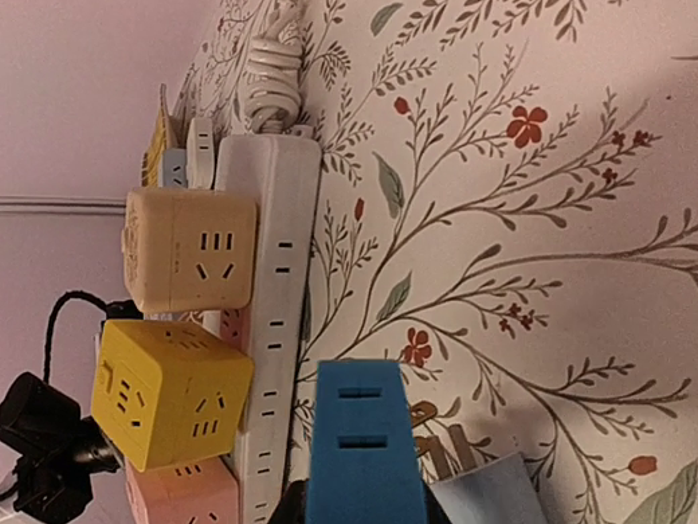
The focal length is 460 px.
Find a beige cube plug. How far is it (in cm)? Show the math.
Pixel: (189, 239)
Edge pixels: (189, 190), (189, 309)
Size in the image = 309 − 190 = 119 px
Physical size ≈ 5.6 cm
Depth = focal length × physical size ÷ size in the image = 460 × 5.6 ÷ 119 = 21.6 cm
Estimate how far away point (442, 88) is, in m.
0.159
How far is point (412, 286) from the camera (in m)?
0.174
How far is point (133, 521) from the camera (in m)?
0.760
